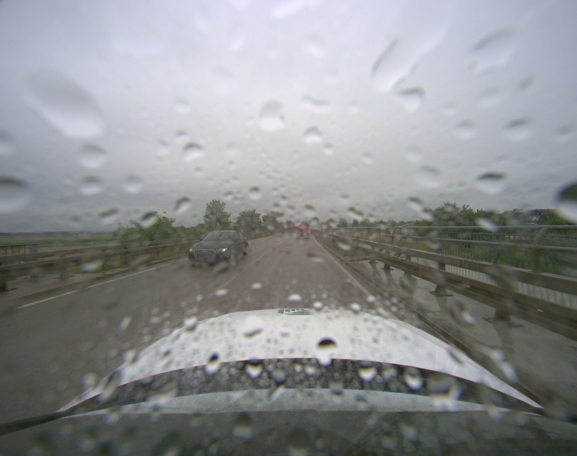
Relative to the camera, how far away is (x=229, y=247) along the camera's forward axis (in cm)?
958

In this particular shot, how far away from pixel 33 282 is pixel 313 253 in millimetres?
11253

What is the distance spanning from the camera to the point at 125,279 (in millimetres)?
6594

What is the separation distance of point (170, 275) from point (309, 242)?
18902mm

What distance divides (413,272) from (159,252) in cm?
1079

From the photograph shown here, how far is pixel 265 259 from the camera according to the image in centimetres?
1077

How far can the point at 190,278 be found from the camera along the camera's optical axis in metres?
6.77

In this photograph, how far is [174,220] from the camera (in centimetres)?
1835

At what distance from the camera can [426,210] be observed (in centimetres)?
4940

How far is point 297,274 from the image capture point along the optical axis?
727 centimetres

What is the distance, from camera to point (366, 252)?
28.1ft

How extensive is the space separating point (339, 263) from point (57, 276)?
9.89m

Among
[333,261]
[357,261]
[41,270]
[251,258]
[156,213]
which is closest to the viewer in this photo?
[41,270]

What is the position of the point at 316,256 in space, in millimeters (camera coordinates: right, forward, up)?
(1300, 11593, -1593)

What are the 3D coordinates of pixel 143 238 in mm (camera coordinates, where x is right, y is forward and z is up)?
(-9893, 14350, -769)

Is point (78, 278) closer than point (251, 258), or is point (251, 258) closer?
point (78, 278)

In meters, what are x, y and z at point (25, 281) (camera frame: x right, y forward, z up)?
(-7.49, 6.06, -1.52)

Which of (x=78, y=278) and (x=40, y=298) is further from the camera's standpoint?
(x=78, y=278)

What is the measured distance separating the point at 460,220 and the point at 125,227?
45090 mm

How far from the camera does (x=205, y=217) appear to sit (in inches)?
1104

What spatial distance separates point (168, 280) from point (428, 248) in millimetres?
12244

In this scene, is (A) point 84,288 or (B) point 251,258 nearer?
(A) point 84,288

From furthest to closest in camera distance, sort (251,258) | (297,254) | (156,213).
(156,213) > (297,254) > (251,258)
